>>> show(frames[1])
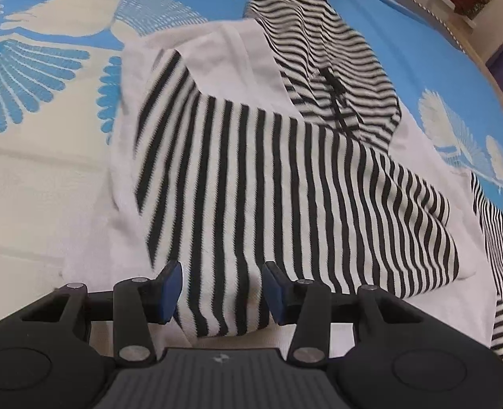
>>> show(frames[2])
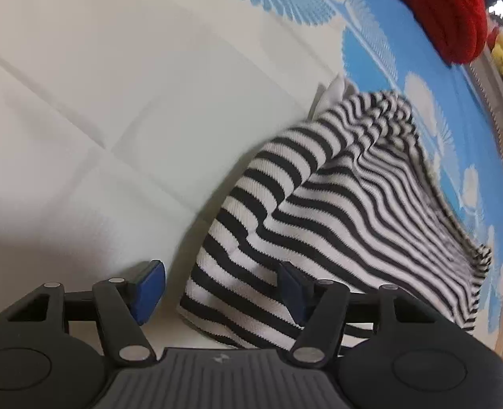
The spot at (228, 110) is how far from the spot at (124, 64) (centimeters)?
8.6 centimetres.
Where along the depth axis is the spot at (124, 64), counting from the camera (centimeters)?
17.5 centimetres.
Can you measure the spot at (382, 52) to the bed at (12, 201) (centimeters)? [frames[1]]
59.4 centimetres.
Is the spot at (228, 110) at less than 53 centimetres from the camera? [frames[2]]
Yes.
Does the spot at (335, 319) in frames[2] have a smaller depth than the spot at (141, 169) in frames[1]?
Yes.
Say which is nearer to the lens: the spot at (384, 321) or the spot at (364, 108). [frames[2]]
The spot at (384, 321).
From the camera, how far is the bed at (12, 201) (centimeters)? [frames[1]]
15.8 centimetres.
